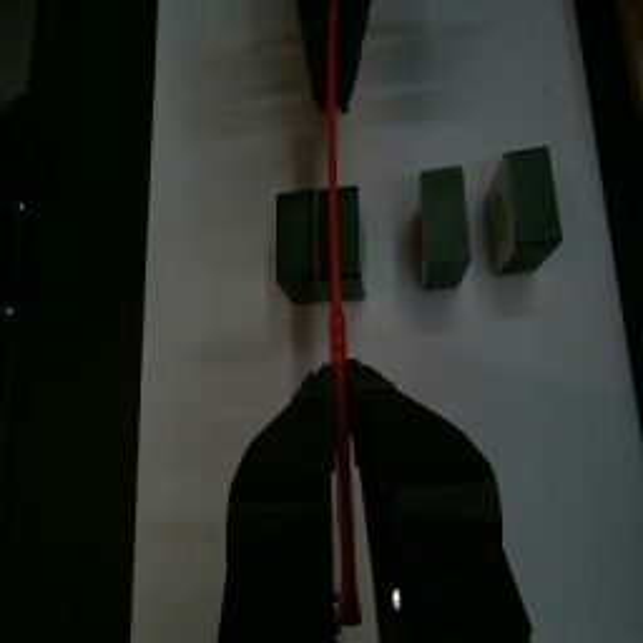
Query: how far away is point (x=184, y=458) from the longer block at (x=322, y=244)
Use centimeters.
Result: ~12.0 centimetres
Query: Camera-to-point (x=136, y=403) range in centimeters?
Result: ~22.7 centimetres
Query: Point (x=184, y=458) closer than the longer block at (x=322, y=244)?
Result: no
